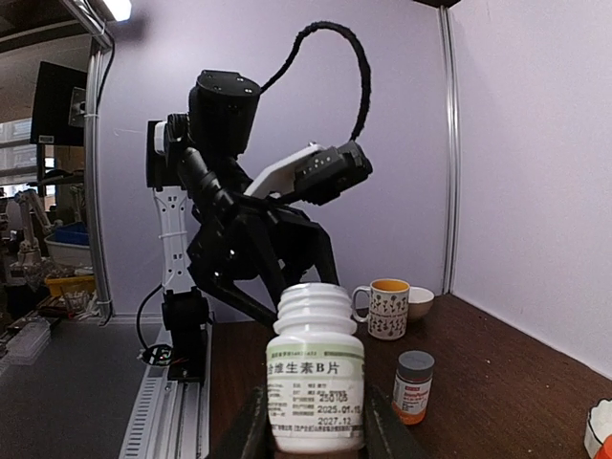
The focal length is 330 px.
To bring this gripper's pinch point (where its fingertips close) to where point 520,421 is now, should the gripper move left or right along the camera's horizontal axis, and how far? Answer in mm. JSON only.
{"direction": "right", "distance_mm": 322}

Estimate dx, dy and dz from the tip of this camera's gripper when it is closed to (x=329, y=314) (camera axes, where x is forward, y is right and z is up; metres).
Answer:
(-0.004, 0.004, 0.031)

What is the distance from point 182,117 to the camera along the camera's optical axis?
0.325m

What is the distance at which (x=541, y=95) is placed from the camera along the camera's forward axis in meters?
0.586

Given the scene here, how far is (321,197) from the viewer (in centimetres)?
24.7

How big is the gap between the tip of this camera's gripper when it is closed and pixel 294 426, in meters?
0.022

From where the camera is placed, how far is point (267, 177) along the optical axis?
240 millimetres

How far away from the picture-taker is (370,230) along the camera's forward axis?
0.900 metres

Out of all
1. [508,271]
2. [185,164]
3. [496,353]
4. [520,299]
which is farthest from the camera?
[508,271]

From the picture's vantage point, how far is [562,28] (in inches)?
18.70

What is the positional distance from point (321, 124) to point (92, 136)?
59.1 centimetres

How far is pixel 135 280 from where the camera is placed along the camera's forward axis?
29.56 inches

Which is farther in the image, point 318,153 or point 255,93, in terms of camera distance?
point 255,93

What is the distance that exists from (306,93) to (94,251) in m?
0.681

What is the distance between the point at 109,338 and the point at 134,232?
26.8 centimetres

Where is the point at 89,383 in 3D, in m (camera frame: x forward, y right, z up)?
(0.450, -0.405, -0.287)

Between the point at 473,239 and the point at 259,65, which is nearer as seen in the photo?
the point at 259,65

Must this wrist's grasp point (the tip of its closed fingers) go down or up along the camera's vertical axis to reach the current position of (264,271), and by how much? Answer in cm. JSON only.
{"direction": "up", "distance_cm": 2.7}

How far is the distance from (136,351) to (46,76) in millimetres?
725

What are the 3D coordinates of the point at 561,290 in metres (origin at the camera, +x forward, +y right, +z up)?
(0.568, 0.563, -0.141)

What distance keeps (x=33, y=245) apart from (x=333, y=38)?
1361 millimetres

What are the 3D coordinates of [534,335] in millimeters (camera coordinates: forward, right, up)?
(639, 550, -266)

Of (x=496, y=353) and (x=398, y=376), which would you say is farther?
(x=496, y=353)

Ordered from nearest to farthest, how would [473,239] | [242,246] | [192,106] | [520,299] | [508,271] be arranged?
[242,246], [192,106], [520,299], [508,271], [473,239]

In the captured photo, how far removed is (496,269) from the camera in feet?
2.569

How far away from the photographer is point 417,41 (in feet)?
2.778

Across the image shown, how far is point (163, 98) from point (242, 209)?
0.646 metres
